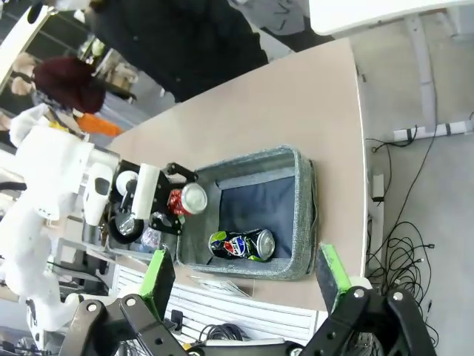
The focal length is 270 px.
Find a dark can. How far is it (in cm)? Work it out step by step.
Location: (254, 245)
Endpoints: (241, 232), (241, 257)
Apparent size = 257 - 232 = 25 px
Real size ≈ 4.9 cm
Depth = focal length · real size / apparent size = 270 · 4.9 / 25 = 52.9 cm
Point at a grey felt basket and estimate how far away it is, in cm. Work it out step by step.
Location: (282, 162)
Endpoints: (244, 276), (251, 153)
Apparent size = √((251 - 244)² + (276 - 153)²) = 123 px
Real size ≈ 22.9 cm
Depth = focal length · real size / apparent size = 270 · 22.9 / 123 = 50.3 cm
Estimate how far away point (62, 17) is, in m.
3.102
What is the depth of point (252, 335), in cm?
62.4
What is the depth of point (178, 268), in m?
0.671
